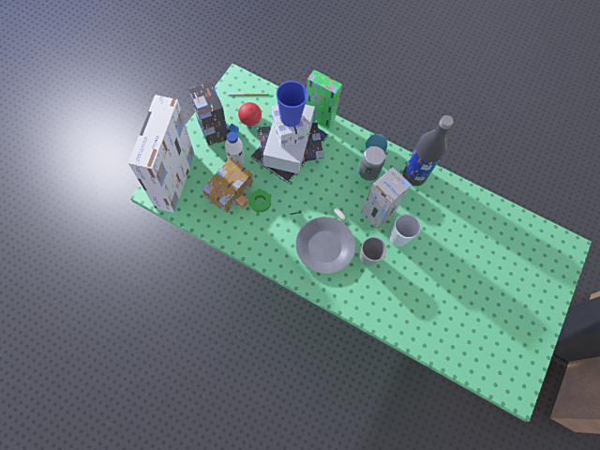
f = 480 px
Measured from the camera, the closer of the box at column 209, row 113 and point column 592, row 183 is the box at column 209, row 113.
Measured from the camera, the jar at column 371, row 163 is 1.4 m away.
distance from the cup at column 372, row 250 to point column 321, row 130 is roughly 0.4 m
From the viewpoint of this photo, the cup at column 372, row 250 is 1.4 m away.
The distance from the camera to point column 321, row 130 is 1.5 m.
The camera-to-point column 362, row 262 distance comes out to 1.4 m.
